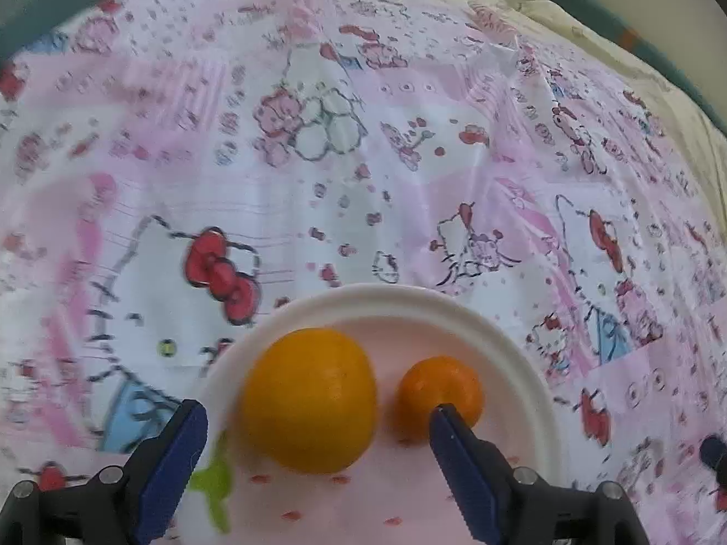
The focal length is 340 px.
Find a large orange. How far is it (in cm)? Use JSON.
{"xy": [310, 392], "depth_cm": 12.1}
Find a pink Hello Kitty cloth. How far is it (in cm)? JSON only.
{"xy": [227, 143], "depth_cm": 21.4}
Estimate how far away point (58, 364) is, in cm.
14.0
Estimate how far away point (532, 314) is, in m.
0.186
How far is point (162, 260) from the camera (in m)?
0.178
